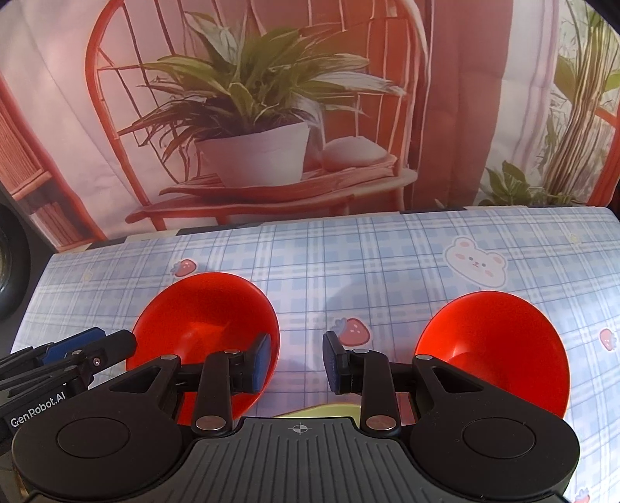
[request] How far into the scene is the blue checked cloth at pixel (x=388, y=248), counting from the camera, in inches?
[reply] Along the camera's viewing axis, the blue checked cloth at pixel (x=388, y=248) is 10.4in out.
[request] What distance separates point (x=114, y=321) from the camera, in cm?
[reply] Measured from the camera, point (x=114, y=321) is 26.5cm away.
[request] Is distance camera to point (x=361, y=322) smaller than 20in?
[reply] Yes.
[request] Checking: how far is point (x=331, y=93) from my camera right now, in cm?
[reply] Point (x=331, y=93) lies at roughly 28.1cm from the camera.
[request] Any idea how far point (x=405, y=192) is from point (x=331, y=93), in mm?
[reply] The 3D distance between point (x=405, y=192) and point (x=331, y=93) comes to 197mm.
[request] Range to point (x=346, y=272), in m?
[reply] From the lens, point (x=346, y=272) is about 0.257m away.
